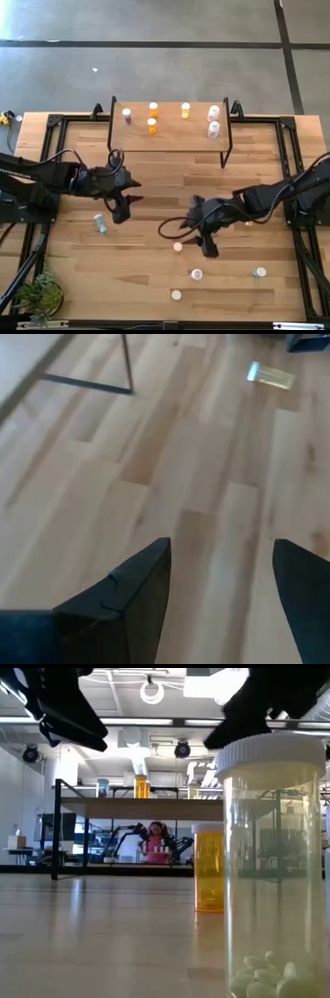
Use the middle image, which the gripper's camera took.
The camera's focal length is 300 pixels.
the yellowish bottle at column 273, row 375 offset left or right of the fingertips (millimetres; use signs: + is left) ... -96
the yellowish bottle at column 273, row 375 distance from lens (millimetres) ... 437
wrist frame vert delta from the tool axis to the yellowish bottle at column 273, row 375 (millimetres; positive means down) ... -81
